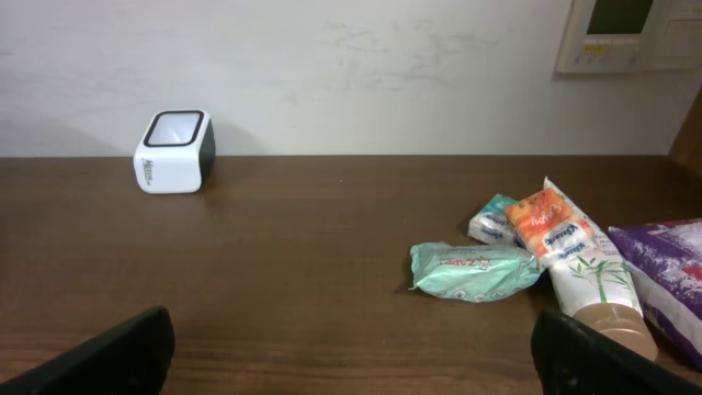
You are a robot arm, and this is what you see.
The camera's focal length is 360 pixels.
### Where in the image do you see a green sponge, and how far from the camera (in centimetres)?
I can't spot any green sponge.

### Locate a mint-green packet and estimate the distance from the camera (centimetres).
(x=474, y=270), 31.4 centimeters

